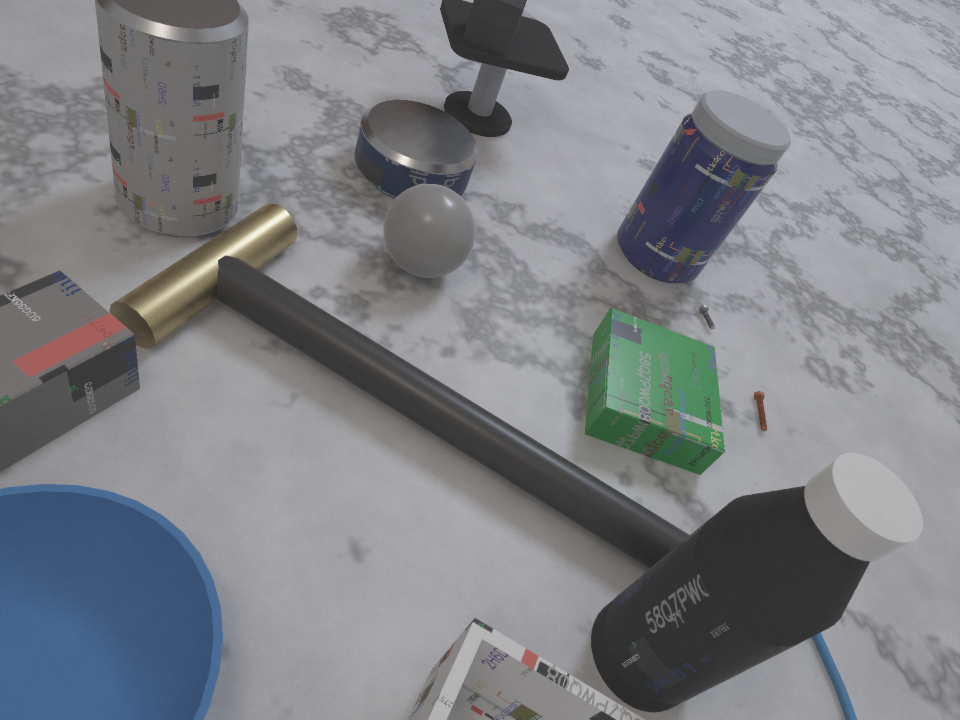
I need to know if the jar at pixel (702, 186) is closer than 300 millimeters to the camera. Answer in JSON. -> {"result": false}
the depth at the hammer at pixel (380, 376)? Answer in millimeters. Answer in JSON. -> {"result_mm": 334}
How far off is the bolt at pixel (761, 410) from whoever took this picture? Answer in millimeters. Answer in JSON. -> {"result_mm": 437}
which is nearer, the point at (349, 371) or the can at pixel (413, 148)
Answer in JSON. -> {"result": "point at (349, 371)"}
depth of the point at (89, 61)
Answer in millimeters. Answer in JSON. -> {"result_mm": 460}
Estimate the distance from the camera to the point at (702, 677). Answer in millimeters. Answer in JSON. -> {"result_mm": 254}
